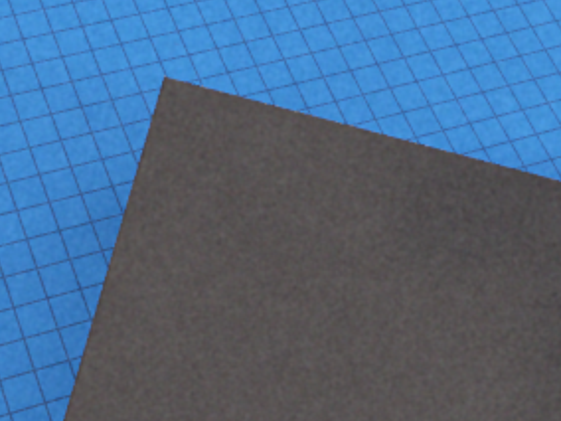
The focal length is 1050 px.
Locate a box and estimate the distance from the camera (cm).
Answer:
[344,388], 26.2 cm

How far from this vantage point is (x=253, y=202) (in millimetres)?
284

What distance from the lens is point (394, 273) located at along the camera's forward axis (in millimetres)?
282

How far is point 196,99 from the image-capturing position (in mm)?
296

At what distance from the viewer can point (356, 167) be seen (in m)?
0.296
